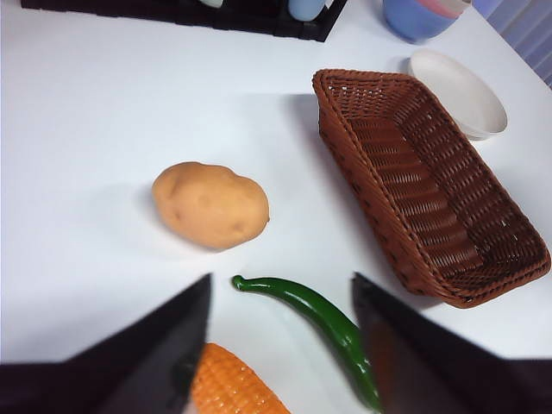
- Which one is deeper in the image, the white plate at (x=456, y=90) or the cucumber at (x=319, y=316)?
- It's the white plate.
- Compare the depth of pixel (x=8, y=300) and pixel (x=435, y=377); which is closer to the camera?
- Looks like pixel (x=435, y=377).
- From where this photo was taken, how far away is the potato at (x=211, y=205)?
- That's 28.5 centimetres.
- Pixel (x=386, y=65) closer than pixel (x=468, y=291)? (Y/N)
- N
